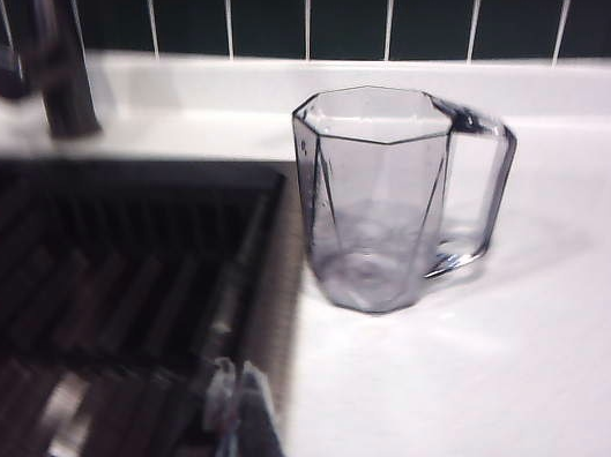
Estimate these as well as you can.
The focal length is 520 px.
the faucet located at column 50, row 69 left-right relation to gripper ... left
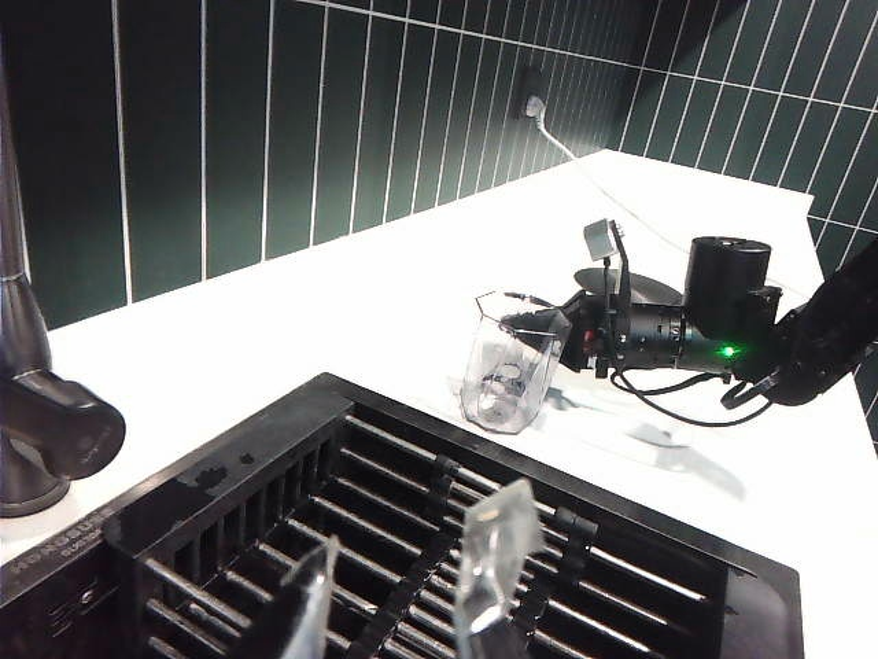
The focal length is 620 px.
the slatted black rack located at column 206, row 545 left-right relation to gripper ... left
